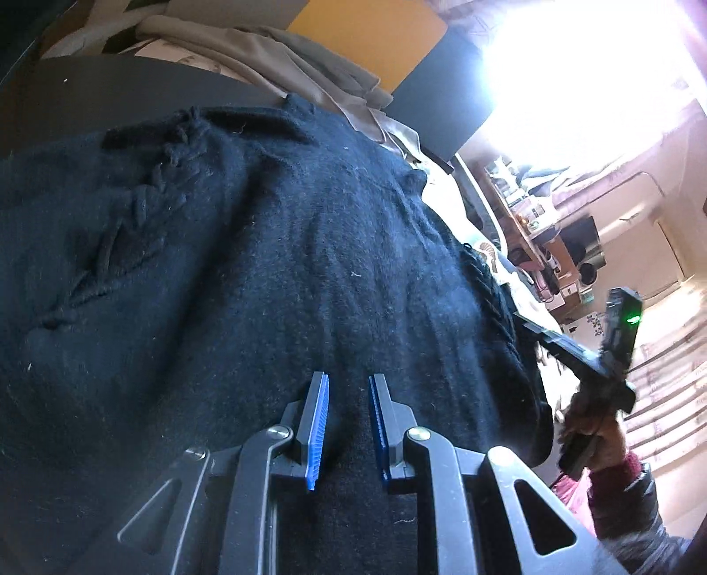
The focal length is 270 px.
What's the difference between how far point (x=490, y=135) is and how far point (x=412, y=349) is from the camera?
Answer:
85.6 cm
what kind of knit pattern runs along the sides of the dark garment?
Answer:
a braided cable knit
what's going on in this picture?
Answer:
a gripper with two jaws is over a dark knit garment spread out in a bright, cluttered room, while someone at the right holds up another black gripper-like device.
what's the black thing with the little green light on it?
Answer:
it looks like a handheld gripper device that someone is holding up.
